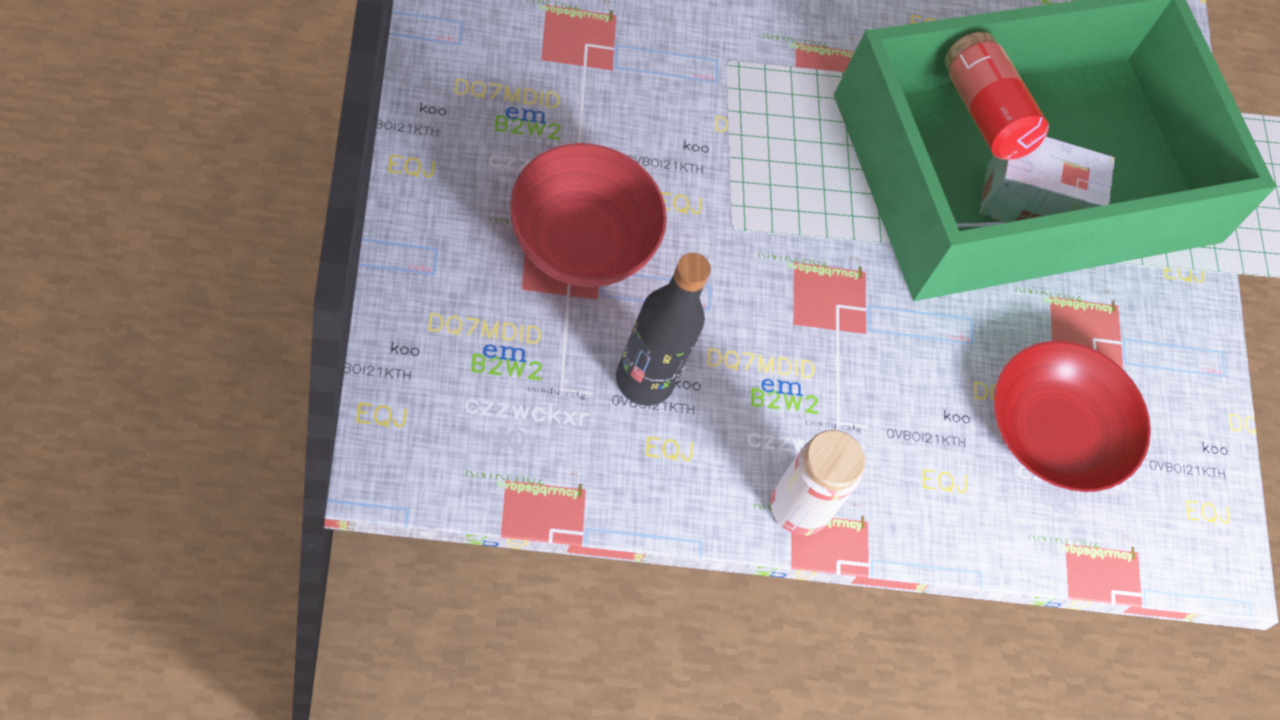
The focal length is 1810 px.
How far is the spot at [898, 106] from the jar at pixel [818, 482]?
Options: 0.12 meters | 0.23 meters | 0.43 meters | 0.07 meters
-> 0.43 meters
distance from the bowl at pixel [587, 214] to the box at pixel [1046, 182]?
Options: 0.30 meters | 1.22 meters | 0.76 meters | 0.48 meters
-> 0.48 meters
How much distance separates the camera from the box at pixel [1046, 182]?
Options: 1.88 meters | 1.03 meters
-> 1.88 meters
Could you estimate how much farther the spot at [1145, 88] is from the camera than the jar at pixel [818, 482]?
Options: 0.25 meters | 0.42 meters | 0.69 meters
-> 0.42 meters
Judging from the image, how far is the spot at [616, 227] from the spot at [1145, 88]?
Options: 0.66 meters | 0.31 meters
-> 0.66 meters
